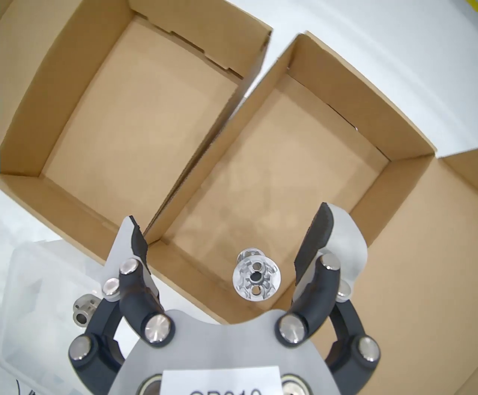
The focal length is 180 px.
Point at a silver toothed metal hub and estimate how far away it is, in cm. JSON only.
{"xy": [255, 278], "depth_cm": 21.5}
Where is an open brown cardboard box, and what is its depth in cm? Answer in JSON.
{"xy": [283, 168], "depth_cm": 26.4}
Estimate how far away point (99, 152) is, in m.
0.27
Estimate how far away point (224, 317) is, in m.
0.20
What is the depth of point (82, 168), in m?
0.27
